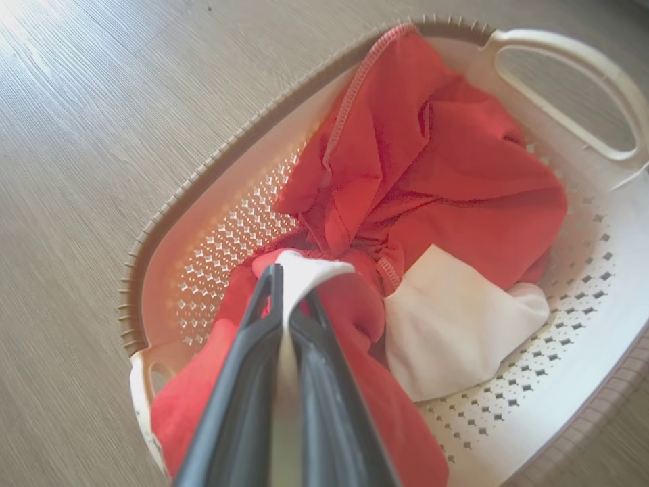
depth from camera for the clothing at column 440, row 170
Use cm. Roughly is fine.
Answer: 25 centimeters
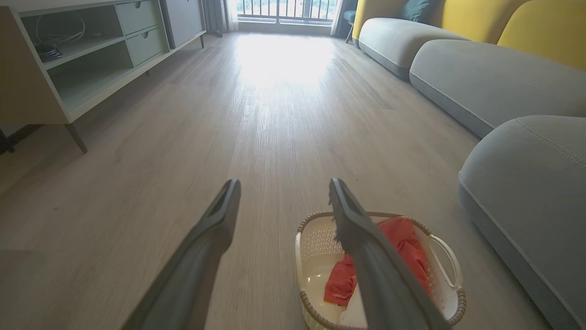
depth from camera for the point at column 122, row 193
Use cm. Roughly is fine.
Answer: 74 centimeters
